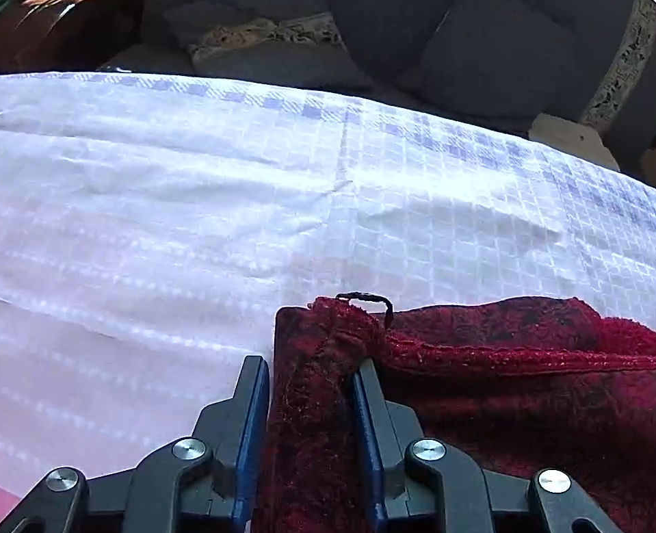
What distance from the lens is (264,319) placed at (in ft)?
0.542

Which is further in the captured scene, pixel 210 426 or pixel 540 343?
pixel 540 343

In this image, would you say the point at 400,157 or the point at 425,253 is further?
the point at 400,157

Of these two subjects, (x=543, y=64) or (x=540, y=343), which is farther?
(x=543, y=64)

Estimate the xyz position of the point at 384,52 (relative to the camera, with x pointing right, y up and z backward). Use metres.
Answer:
(0.145, 0.526, -0.941)

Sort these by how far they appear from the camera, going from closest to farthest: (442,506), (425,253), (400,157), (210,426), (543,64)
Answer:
(442,506)
(210,426)
(425,253)
(400,157)
(543,64)

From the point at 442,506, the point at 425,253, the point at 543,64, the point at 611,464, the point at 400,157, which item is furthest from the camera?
the point at 543,64

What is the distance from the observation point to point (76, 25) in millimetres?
592

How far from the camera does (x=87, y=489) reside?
0.212 feet

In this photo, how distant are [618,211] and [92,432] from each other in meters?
0.375

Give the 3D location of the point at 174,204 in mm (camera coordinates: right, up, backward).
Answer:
(-73, 30, -191)

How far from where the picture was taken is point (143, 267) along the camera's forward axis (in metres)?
0.167

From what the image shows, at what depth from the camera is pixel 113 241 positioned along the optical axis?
0.171m

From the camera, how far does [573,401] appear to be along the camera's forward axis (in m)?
0.126

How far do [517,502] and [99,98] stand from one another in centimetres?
29.2

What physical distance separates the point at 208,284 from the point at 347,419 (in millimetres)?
87

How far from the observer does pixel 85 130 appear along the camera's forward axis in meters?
0.210

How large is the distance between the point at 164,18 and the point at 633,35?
4.118 ft

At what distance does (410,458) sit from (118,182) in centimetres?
18.6

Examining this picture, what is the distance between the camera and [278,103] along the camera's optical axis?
0.851 feet

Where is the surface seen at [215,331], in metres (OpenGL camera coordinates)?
(-0.043, -0.025, -0.157)

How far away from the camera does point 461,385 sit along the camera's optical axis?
0.129 m

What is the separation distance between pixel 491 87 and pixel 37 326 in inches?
40.34
